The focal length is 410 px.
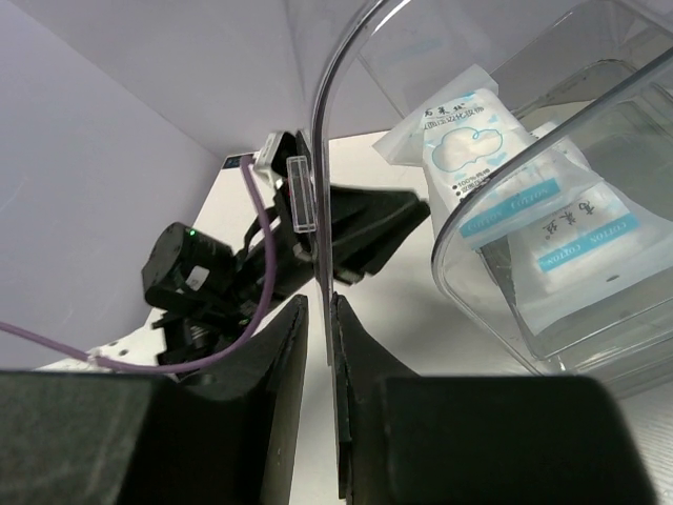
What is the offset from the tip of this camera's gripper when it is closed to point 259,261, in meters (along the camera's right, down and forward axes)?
(-0.058, -0.014, 0.194)

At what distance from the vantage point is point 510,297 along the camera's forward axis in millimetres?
258

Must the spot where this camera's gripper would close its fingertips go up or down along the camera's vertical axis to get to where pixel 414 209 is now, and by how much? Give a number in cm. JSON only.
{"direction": "up", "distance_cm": 5.3}

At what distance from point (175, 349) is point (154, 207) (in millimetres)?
642

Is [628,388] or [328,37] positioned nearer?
[628,388]

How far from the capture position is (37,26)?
2.439ft

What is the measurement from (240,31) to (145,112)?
408 millimetres

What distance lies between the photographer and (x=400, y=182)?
1.966 ft

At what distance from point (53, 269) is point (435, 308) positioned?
73.7cm

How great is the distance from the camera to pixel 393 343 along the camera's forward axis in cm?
48.9

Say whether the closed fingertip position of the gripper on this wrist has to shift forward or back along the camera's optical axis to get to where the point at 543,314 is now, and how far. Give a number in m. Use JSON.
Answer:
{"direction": "forward", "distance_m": 0.095}

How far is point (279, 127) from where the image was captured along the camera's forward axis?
31.18 inches

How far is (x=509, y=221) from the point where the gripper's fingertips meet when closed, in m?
0.171

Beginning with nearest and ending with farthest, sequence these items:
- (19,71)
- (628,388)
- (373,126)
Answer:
(628,388), (373,126), (19,71)

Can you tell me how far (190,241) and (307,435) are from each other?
30.2cm

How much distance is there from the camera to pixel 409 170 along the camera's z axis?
600mm

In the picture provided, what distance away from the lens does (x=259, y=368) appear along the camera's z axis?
0.082 m

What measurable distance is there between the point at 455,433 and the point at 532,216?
262 mm

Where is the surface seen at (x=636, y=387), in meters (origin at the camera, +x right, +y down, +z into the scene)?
(0.238, 0.102, 0.322)

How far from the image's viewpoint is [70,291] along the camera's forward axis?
81.5 centimetres

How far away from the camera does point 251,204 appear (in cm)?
82.1

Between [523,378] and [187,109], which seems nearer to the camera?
[523,378]

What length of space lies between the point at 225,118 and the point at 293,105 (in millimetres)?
199

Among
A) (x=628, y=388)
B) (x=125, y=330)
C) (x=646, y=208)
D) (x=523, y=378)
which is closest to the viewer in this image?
(x=523, y=378)

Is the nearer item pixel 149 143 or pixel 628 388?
pixel 628 388

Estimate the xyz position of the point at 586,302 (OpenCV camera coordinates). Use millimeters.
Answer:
(145, 25, 237)

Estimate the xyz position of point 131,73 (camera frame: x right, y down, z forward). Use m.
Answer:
(-0.401, -0.364, 0.798)
